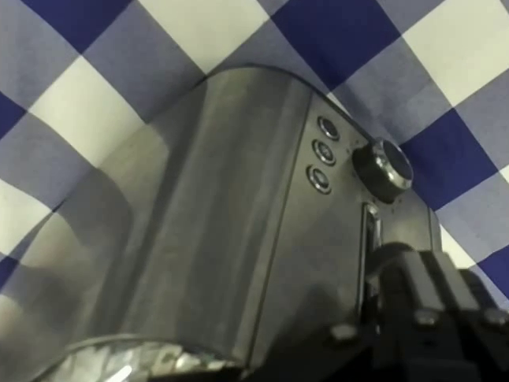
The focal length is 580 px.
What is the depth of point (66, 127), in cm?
28.3
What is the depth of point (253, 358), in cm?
13.9
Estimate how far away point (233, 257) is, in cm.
15.9
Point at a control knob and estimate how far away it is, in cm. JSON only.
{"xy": [391, 168], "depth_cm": 22.9}
